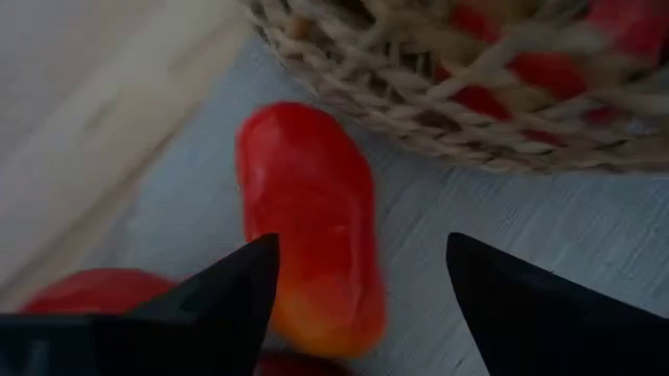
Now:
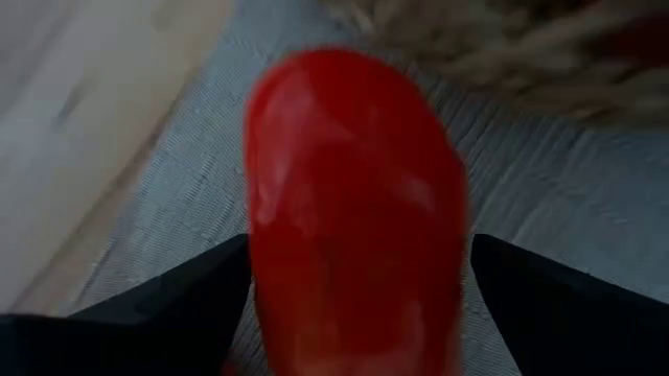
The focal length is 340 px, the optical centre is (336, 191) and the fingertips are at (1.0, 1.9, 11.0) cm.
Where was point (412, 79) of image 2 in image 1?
[340, 124]
